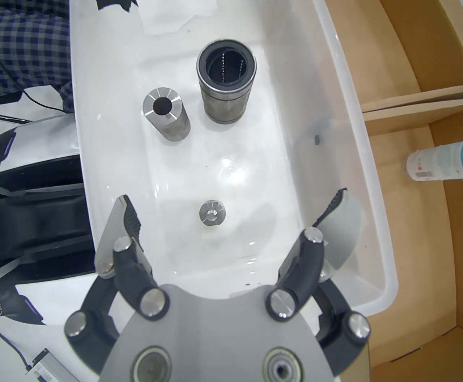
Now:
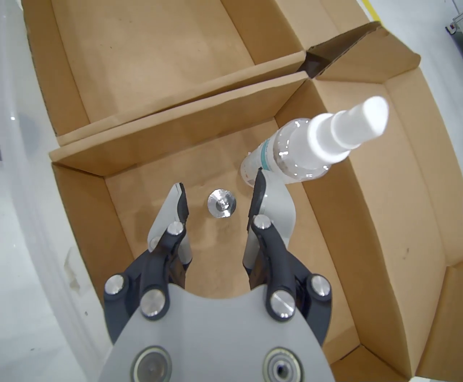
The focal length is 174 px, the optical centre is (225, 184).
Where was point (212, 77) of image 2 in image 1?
[386, 81]
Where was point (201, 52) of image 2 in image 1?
[378, 59]
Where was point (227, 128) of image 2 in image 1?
[401, 127]
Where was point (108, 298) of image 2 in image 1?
on the gripper
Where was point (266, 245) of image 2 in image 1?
on the gripper
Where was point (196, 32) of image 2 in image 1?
[373, 41]
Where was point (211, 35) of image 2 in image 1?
[384, 46]
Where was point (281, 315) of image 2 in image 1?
on the gripper
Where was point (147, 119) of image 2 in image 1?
[395, 110]
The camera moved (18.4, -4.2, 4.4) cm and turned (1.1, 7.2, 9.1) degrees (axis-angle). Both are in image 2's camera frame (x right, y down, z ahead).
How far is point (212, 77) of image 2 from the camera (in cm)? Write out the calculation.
In image 1: (386, 81)
Lens distortion: too large to triangulate
Depth by eye ≈ 19.9 cm
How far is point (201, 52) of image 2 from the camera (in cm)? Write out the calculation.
In image 1: (378, 59)
Lens distortion: too large to triangulate
Depth by eye ≈ 20.0 cm
